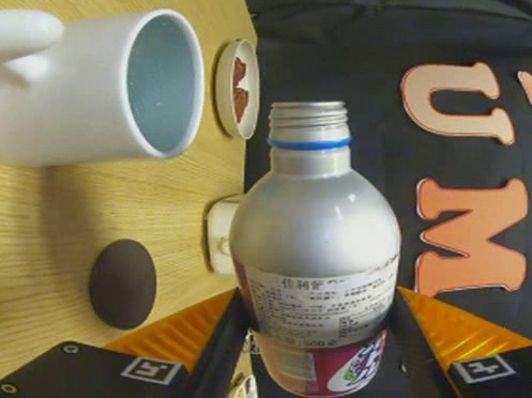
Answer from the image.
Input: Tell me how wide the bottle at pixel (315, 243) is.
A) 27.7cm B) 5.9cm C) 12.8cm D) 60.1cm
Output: B)
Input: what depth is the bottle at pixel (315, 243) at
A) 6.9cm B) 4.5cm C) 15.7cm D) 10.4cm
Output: D)
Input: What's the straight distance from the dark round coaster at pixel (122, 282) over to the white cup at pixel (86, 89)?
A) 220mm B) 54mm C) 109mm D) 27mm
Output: A)
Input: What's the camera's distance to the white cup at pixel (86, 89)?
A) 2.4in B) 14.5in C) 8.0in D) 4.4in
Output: D)
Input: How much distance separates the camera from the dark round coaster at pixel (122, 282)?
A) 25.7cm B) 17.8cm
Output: A)
